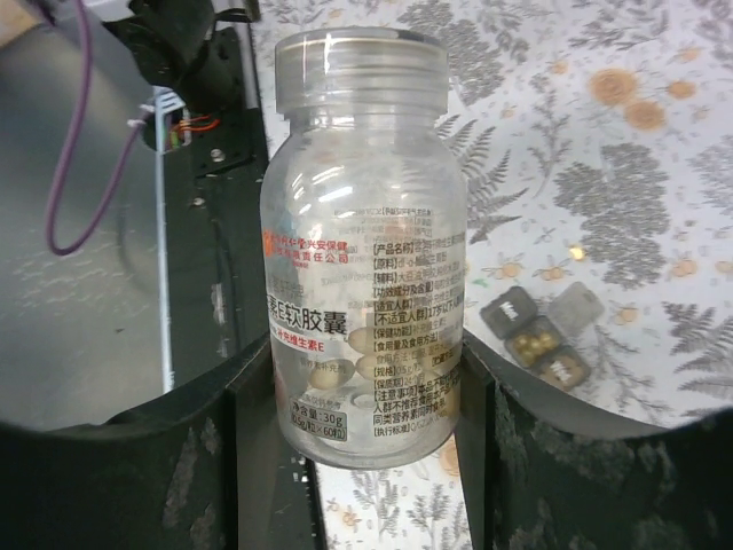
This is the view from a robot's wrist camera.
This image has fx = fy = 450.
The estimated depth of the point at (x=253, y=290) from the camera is 431 millimetres.
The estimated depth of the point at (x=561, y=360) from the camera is 326 millimetres.
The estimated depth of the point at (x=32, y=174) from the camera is 560 millimetres.
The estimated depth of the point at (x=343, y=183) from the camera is 90 millimetres.
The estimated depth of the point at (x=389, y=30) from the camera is 87 millimetres.
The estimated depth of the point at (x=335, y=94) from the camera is 88 millimetres.
